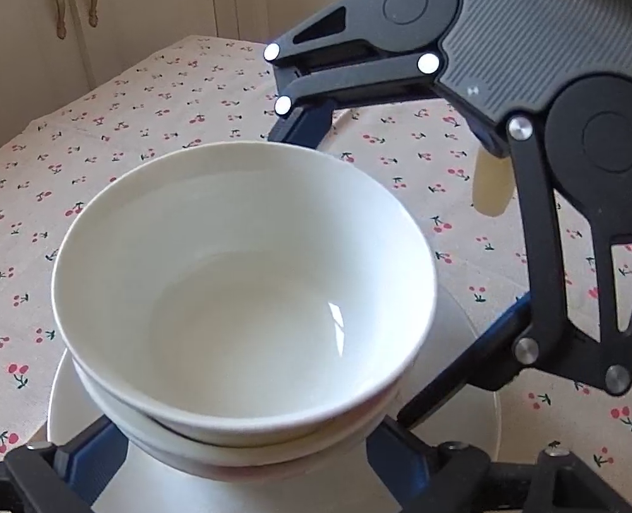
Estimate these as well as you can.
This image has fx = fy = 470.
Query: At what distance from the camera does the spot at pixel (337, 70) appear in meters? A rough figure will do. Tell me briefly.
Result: I'd estimate 0.17 meters.
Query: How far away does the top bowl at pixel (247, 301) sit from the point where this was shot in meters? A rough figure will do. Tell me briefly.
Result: Looks like 0.16 meters.
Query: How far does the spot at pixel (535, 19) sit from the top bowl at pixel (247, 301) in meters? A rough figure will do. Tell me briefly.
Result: The distance is about 0.13 meters.
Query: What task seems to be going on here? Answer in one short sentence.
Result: Robot grippers seem to be stacking or moving bowls on a plate.
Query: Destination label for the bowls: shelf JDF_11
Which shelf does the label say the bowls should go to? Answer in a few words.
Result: Shelf JDF_11
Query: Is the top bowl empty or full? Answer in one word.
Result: Empty
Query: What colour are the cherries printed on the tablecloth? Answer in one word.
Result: Red
